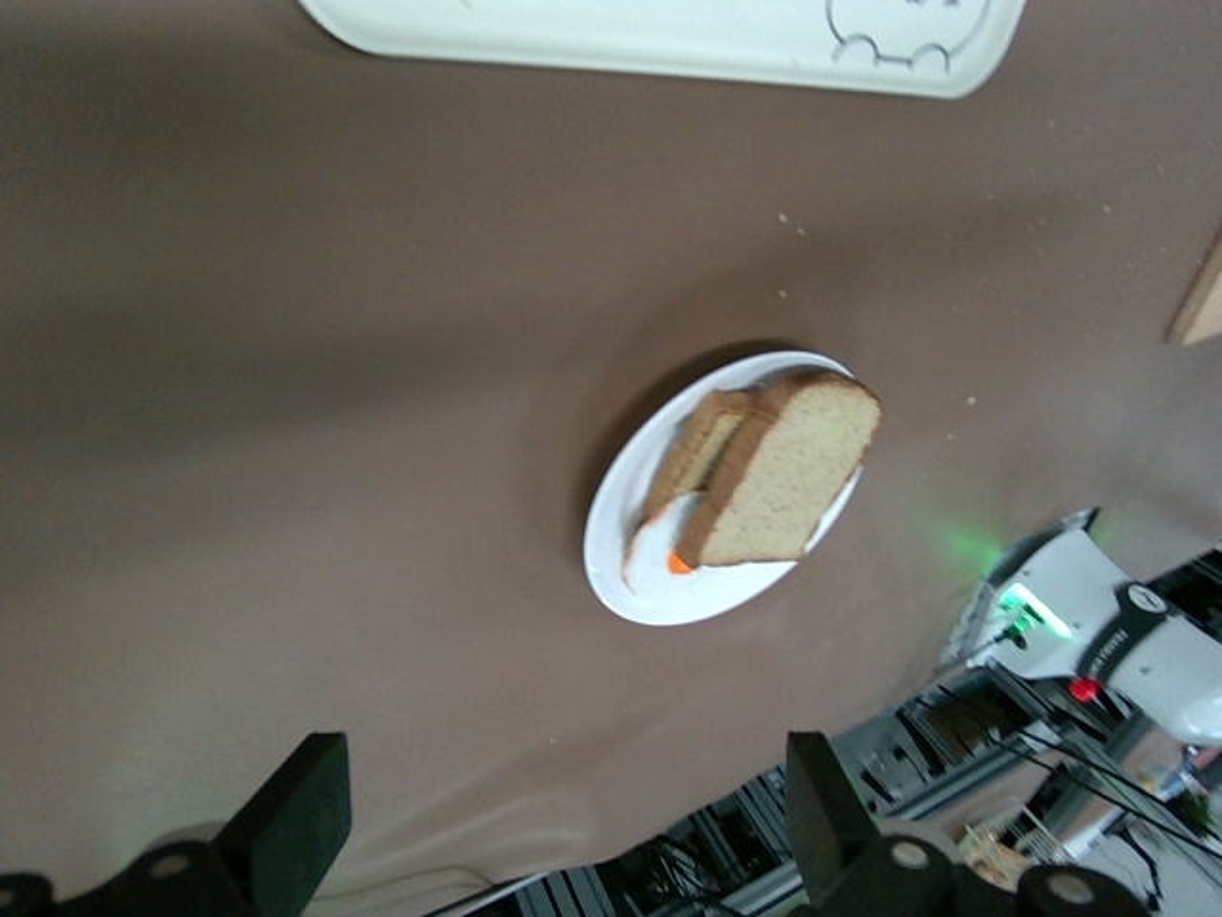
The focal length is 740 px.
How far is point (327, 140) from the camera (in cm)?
28.5
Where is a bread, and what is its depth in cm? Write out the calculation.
Pixel: (791, 457)
Edge pixels: (730, 564), (840, 374)
Span in pixels = sqrt((840 - 730)**2 + (564 - 374)**2) = 220 px
Actual span ~ 13.9 cm
Distance from the camera = focal length * actual span / span in pixels = 740 * 13.9 / 220 = 46.8 cm
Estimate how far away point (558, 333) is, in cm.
38.3
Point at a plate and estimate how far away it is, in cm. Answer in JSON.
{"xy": [707, 593], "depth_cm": 53.3}
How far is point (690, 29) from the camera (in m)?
0.325
